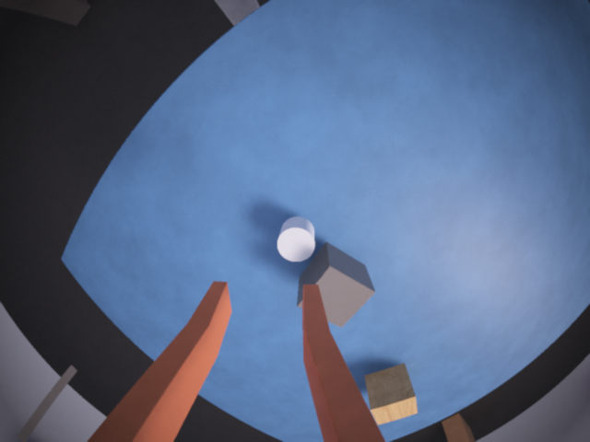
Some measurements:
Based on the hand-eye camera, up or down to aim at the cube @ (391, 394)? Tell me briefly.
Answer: Down, in the camera frame.
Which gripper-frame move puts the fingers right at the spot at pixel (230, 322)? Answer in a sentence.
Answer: Shift 6.0 centimetres left, 12.7 centimetres down and 11.7 centimetres forward.
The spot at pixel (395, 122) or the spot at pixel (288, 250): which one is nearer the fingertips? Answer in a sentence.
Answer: The spot at pixel (288, 250) is the nearer one.
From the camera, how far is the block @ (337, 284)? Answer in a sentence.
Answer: Its depth is about 18.7 centimetres.
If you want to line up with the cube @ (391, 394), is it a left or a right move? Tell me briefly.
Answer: Looks like right.
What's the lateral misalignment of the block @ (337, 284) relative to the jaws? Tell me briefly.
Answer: 4.6 centimetres right.
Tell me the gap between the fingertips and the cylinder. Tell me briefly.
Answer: Around 8.8 centimetres to the cylinder.
